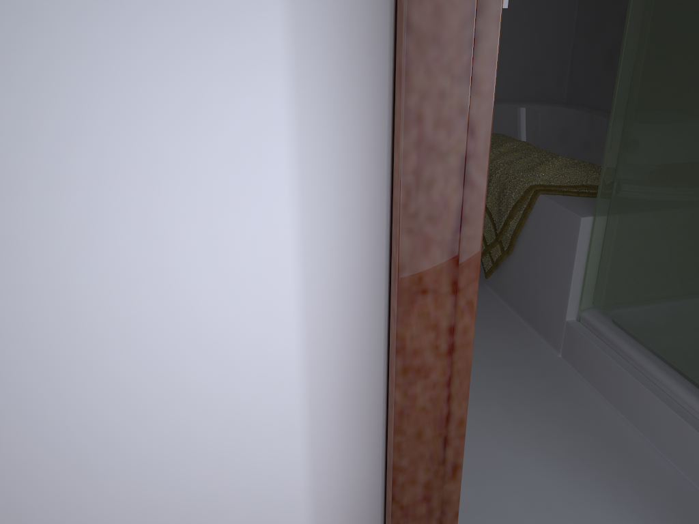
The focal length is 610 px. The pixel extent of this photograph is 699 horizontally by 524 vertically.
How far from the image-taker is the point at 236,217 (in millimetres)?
526

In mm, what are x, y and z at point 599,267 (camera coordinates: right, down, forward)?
(710, 15, 1719)

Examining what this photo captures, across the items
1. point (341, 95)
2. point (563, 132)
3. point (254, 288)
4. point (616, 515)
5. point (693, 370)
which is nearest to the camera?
point (341, 95)

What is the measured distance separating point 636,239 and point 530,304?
0.50m

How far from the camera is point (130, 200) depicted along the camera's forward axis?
19.7 inches

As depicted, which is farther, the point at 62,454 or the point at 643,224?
the point at 643,224

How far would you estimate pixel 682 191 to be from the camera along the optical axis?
4.56 ft

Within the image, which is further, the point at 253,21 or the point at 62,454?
the point at 62,454

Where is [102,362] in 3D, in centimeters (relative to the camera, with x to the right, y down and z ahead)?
(-22, 9, 55)

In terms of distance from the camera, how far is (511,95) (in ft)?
11.1

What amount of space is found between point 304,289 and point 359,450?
21 cm

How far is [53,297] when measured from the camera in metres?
0.52

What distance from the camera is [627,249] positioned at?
1595 mm

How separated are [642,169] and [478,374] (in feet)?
2.34

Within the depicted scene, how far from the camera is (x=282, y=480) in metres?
0.65

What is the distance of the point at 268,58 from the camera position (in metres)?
0.48

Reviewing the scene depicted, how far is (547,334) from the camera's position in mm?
1918

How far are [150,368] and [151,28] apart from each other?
0.98 ft

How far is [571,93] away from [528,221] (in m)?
1.80

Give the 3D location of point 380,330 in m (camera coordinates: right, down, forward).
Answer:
(0.03, 0.07, 0.61)

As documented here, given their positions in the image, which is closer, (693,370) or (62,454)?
(62,454)

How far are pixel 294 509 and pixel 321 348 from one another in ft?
0.68

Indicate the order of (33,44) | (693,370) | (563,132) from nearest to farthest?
1. (33,44)
2. (693,370)
3. (563,132)
